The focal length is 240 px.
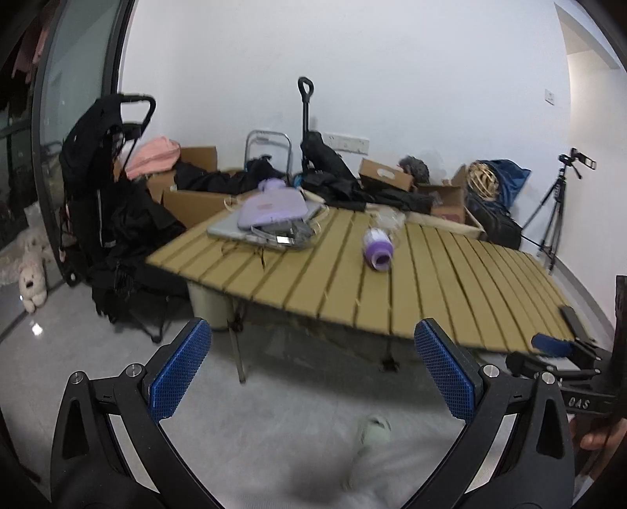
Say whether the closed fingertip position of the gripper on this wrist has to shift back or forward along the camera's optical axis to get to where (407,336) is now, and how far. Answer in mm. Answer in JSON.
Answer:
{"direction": "forward", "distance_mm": 212}

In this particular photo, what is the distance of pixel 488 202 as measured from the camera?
96.2 cm

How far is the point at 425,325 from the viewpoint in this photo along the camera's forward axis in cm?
9.9

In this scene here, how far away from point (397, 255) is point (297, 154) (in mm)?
969

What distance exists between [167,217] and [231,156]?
0.721m

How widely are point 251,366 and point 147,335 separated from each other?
0.478 m

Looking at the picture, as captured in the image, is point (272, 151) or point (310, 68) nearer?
point (310, 68)

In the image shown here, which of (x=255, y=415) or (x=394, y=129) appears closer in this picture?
(x=255, y=415)

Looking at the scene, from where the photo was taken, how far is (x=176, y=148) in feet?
4.157

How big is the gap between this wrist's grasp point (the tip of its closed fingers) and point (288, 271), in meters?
0.350

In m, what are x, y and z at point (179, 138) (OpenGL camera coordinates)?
(-0.948, 0.812, -1.420)

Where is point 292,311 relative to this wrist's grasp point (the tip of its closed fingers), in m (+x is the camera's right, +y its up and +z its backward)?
(-0.030, -0.063, -0.252)

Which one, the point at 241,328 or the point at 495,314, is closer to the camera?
the point at 495,314

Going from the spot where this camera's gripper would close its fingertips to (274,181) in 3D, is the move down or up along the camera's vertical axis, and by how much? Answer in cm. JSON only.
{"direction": "up", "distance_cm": 26.6}

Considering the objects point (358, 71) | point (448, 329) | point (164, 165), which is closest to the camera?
point (448, 329)

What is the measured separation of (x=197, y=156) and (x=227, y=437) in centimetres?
158.4

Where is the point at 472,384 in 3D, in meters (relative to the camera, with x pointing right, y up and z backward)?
(0.053, -0.044, -0.057)

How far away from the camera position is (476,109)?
0.921 m

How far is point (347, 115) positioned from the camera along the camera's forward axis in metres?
1.150

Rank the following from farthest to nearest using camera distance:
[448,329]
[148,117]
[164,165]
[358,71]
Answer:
[164,165], [358,71], [148,117], [448,329]

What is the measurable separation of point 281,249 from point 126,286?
0.614m

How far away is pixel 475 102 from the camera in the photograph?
0.903 metres

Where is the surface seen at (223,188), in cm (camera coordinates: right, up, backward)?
(-38.4, 27.1, -99.3)

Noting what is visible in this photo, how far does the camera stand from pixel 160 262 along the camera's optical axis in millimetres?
460

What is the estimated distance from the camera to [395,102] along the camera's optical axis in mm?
1050

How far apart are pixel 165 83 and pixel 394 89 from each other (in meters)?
1.593

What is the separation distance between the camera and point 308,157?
1.099 meters
